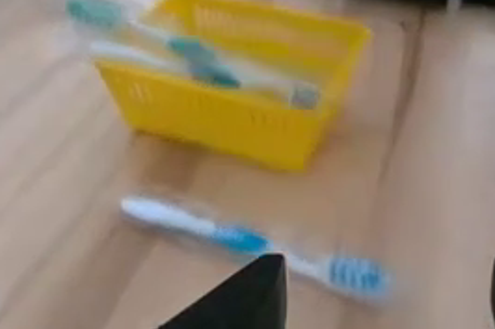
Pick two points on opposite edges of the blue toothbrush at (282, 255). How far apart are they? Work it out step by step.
True span ≈ 15.4 cm
Edge pixels: (122, 211), (389, 286)
Span in the image = sqrt((389 - 122)^2 + (286 - 211)^2) = 277 px
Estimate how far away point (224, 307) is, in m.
0.08
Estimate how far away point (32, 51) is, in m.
0.46
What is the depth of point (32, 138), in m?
0.39
